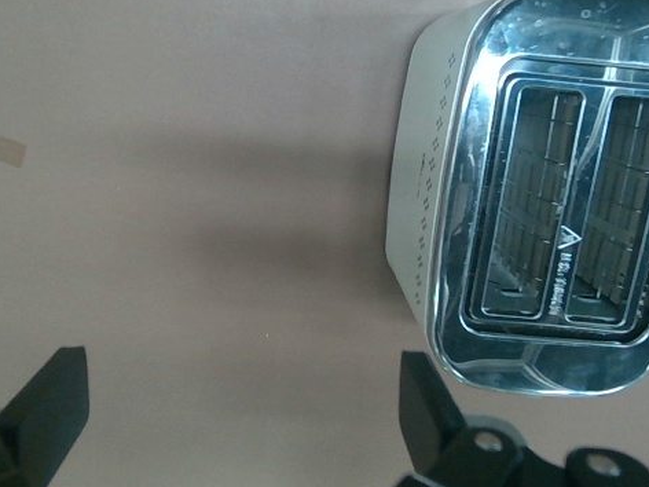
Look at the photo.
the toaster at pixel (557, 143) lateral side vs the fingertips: right
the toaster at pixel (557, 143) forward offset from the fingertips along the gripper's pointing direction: 0.160 meters
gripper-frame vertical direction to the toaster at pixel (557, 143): up
